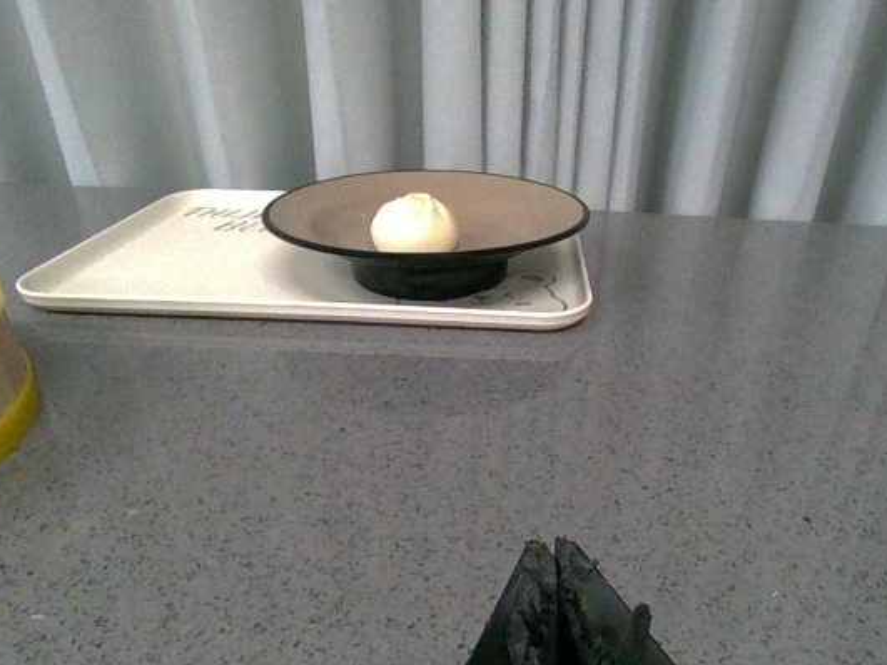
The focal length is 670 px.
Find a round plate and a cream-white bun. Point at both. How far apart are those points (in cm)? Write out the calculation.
Round plate: pixel (508, 216), depth ≈ 51.0 cm
Cream-white bun: pixel (411, 224), depth ≈ 42.3 cm
Difference in the image plane ≈ 7.2 cm
Depth difference = 51.0 - 42.3 = 8.7 cm
Straight-line distance = sqrt(difference in the image plane^2 + depth difference^2) = sqrt(7.2^2 + 8.7^2) = 11.3 cm
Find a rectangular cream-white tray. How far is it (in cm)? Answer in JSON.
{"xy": [192, 254], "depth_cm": 52.3}
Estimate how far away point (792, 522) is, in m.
0.268
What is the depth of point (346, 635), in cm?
21.4
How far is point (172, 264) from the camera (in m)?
0.503
